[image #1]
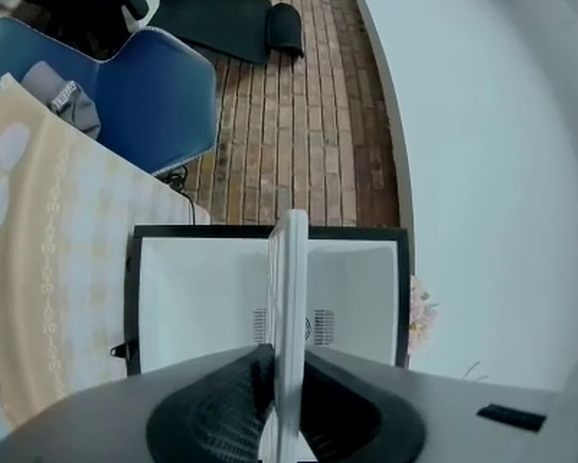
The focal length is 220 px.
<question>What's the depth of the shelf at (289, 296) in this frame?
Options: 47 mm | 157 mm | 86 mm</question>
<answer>86 mm</answer>
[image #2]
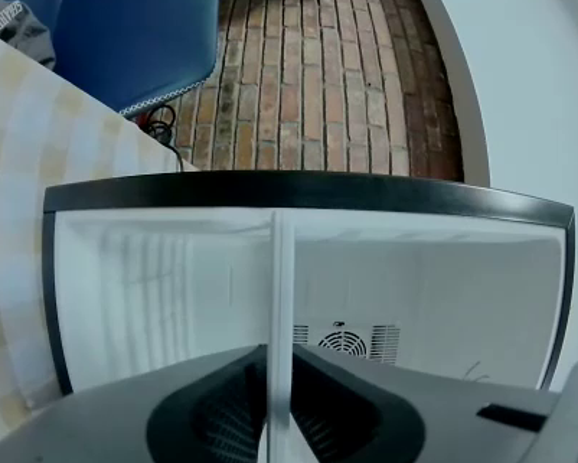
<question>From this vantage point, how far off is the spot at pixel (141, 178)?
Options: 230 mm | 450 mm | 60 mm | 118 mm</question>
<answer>118 mm</answer>
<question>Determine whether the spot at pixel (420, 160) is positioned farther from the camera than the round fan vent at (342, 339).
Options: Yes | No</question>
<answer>Yes</answer>
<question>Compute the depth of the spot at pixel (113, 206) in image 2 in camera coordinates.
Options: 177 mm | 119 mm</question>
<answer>119 mm</answer>
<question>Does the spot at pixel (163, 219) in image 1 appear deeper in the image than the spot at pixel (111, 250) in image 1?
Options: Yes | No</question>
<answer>Yes</answer>
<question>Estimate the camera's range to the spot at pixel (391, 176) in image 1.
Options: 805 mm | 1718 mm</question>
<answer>805 mm</answer>
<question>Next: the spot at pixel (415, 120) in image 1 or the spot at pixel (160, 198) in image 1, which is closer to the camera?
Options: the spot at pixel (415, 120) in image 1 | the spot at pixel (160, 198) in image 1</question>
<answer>the spot at pixel (160, 198) in image 1</answer>
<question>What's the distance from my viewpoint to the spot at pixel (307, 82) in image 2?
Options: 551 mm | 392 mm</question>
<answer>551 mm</answer>
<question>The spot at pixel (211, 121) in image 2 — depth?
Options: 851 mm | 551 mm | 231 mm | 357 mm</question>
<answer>551 mm</answer>
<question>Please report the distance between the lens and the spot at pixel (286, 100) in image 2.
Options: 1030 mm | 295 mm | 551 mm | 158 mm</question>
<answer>551 mm</answer>
